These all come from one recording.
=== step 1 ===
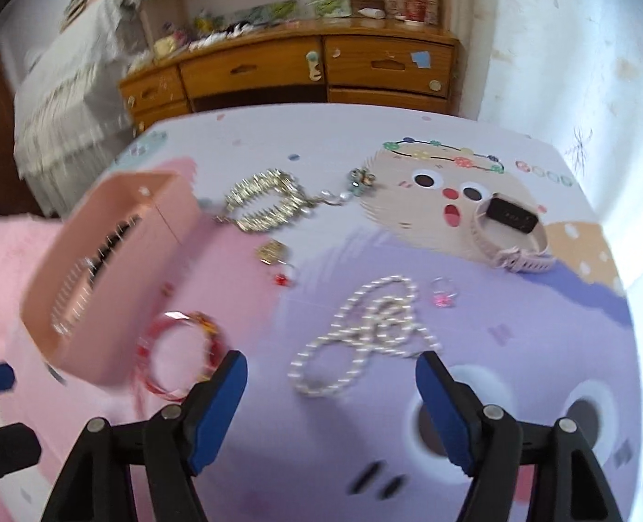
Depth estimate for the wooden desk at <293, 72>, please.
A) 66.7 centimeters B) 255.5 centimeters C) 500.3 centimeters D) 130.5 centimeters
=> A) 66.7 centimeters
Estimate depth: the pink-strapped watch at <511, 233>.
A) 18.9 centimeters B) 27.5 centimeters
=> A) 18.9 centimeters
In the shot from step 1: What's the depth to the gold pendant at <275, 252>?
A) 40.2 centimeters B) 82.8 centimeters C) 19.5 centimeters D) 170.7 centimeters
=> C) 19.5 centimeters
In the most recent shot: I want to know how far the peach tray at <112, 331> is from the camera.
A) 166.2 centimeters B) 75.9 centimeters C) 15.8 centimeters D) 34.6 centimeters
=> C) 15.8 centimeters
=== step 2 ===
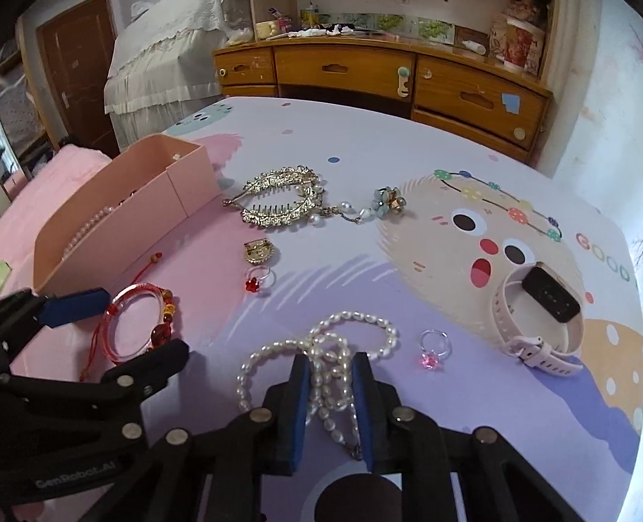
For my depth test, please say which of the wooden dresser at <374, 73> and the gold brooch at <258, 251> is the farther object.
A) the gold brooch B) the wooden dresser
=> B) the wooden dresser
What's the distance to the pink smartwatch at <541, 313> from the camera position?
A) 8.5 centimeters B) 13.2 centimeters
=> B) 13.2 centimeters
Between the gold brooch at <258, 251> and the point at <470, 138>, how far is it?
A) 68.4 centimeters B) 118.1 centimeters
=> A) 68.4 centimeters
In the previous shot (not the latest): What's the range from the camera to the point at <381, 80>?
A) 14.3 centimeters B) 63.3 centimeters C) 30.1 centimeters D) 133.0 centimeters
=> B) 63.3 centimeters
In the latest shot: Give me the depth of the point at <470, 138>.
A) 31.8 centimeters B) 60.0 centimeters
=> B) 60.0 centimeters
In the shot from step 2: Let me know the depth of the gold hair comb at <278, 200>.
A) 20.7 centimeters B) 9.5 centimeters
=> A) 20.7 centimeters
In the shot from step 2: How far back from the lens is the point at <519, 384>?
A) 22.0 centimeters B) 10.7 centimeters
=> B) 10.7 centimeters
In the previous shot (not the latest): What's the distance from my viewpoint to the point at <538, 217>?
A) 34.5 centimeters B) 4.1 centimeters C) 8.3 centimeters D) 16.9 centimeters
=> D) 16.9 centimeters
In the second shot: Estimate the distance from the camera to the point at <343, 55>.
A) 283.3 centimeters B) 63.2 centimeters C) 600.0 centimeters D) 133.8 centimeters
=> B) 63.2 centimeters
